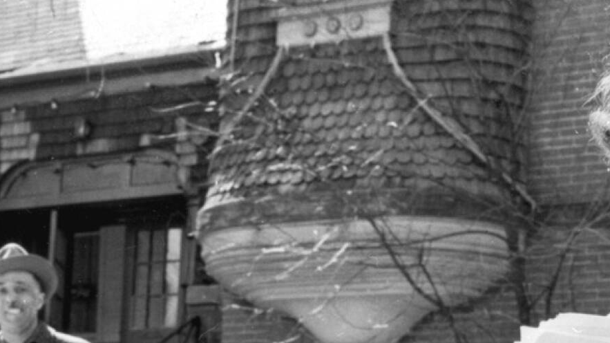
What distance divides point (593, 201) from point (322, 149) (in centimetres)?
184

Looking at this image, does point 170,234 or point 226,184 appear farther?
point 170,234

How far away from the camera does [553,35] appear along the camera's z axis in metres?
11.0

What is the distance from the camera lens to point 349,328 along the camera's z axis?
11.2m

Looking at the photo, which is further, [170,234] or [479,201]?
[170,234]

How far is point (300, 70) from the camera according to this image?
37.9 ft

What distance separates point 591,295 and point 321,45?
248 centimetres

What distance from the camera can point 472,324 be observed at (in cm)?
1105

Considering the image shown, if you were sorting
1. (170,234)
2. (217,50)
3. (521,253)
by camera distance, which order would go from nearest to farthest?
(521,253), (217,50), (170,234)

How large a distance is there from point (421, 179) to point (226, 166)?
163 cm

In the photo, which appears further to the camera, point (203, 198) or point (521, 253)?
point (203, 198)

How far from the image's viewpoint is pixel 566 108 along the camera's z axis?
11.0 meters

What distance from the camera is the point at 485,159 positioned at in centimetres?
1073

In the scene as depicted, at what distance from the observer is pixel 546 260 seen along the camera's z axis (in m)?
10.9

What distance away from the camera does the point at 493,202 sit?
35.6 ft

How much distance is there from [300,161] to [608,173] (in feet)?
6.57

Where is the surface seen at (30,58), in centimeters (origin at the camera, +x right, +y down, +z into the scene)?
(-257, -106, 1649)

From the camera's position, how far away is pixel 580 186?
1086cm

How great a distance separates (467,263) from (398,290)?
0.47 m

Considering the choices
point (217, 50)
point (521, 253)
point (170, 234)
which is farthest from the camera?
point (170, 234)

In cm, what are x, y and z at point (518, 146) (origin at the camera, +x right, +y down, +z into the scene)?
(136, -16, 1105)

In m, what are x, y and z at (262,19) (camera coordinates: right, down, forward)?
(-0.29, -1.03, 11.91)

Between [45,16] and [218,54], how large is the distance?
180 inches
